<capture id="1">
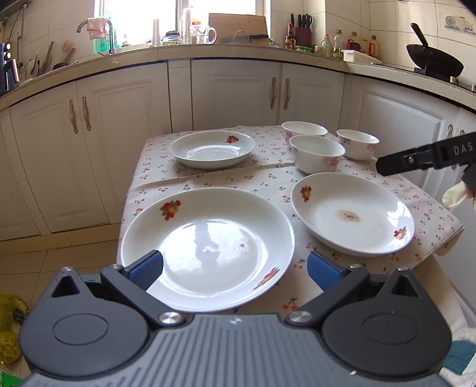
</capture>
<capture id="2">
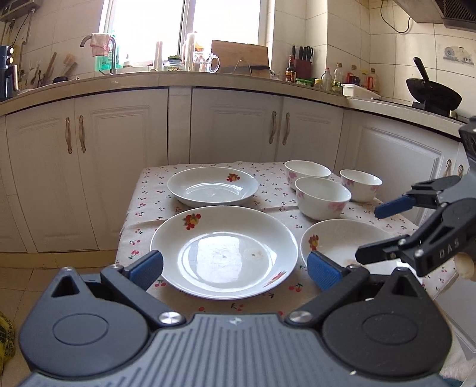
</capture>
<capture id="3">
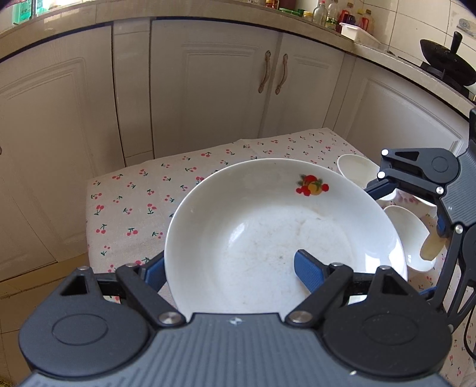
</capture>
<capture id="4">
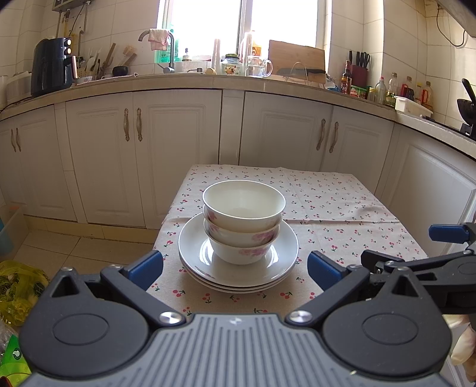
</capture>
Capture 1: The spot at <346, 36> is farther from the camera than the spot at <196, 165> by 57.6 centimeters.
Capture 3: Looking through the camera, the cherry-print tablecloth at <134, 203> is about 27.2 centimeters away.
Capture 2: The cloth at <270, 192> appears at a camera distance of 48.1 centimeters.
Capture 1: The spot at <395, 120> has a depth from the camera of 70.1 centimeters.
